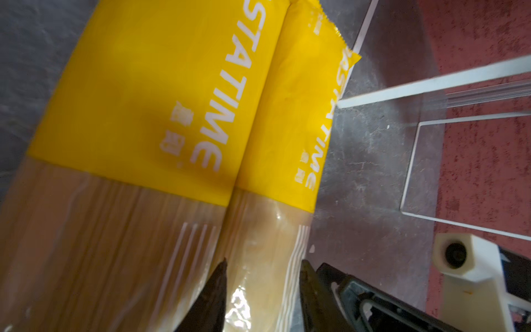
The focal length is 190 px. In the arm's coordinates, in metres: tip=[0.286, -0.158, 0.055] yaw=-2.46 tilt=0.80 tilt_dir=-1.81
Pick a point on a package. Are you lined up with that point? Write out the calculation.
Package: at (264, 235)
Spot straight below the gripper: (244, 256)
Offset right in the image ≈ 0.015 m
Offset up in the image ≈ 0.007 m
Image right, in the arm's axes = (cos(yaw), sin(yaw)) = (cos(-2.46), sin(-2.46)) = (-0.777, -0.630)
Image up, in the arm's axes = (-sin(yaw), cos(yaw)) = (0.630, -0.777)
Move = offset right × image right + offset up × image up = 0.015 × (-0.777, -0.630) + 0.007 × (0.630, -0.777) = (-0.007, -0.015) m
Goal = tip + move = (0.286, -0.158) + (-0.007, -0.015) = (0.279, -0.173) m
Length of the move = √((-0.007)² + (-0.015)²) = 0.017 m
Lined up (within 0.02 m)? 0.017 < 0.02, so yes
